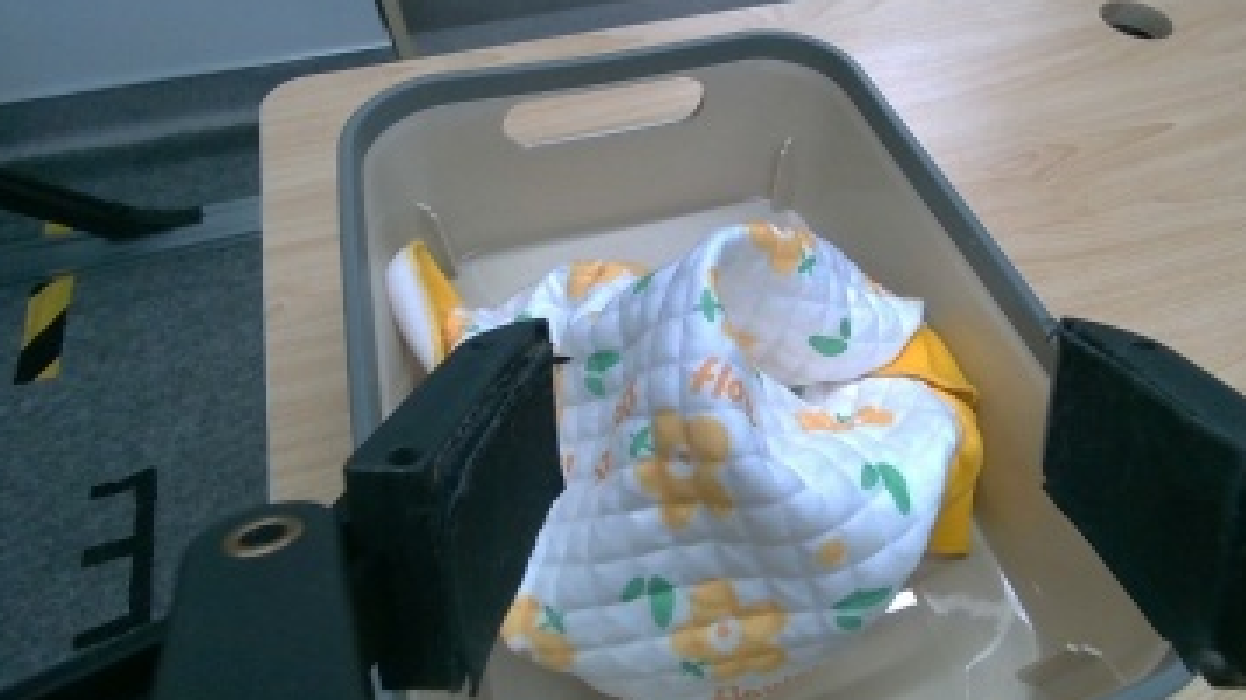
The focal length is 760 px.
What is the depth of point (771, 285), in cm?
21.5
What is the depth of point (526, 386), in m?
0.089
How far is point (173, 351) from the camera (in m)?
0.993
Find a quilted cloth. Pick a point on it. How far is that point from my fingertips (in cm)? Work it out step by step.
Where the fingertips would meet: at (789, 376), depth ≈ 11.4 cm
Quilted cloth: at (733, 547), depth ≈ 18.2 cm
Ahead = object depth - fingertip depth = 18.2 - 11.4 = 6.8 cm
Right of the fingertips ≈ -0.8 cm
Down from the fingertips ≈ 4.6 cm
Total distance = √(ahead² + right² + down²) = √(6.8² + (-0.8)² + 4.6²) = 8.2 cm
